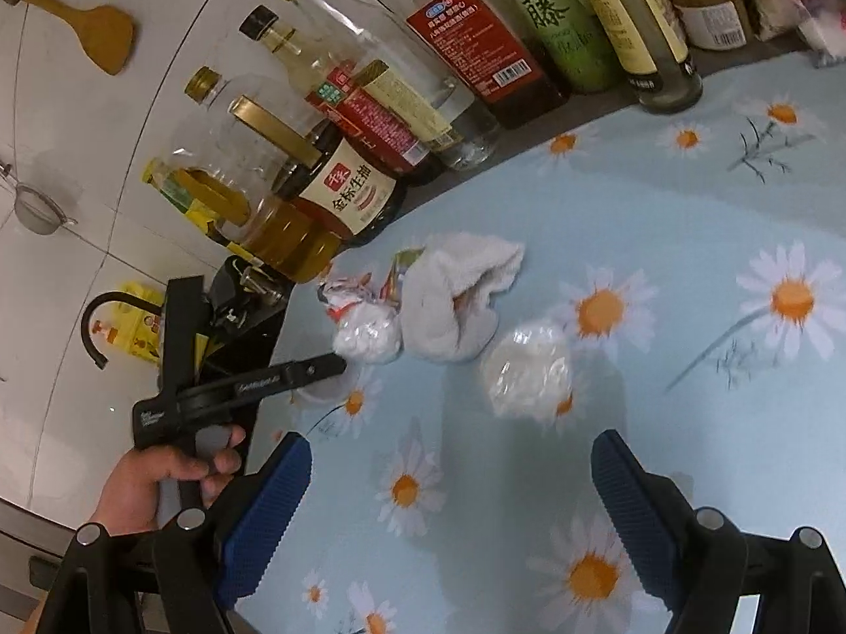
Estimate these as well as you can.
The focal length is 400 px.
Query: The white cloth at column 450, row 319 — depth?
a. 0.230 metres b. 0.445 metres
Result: a
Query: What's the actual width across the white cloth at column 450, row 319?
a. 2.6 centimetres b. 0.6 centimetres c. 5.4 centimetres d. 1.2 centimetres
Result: c
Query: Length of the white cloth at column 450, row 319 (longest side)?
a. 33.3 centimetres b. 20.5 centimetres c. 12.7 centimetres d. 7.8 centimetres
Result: d
